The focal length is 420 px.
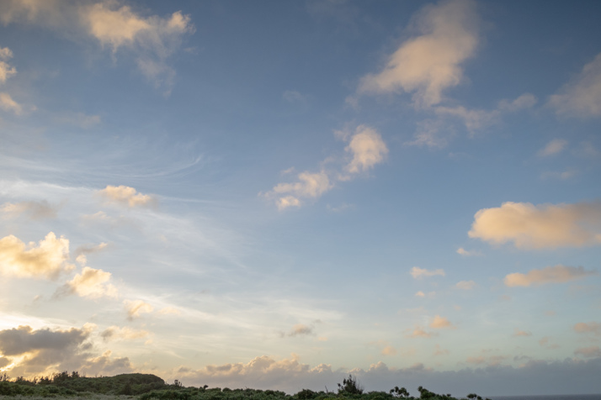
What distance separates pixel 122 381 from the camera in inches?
2440

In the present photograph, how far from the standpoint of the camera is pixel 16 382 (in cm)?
4151

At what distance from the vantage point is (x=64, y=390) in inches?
1534

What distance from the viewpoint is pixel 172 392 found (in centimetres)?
3967
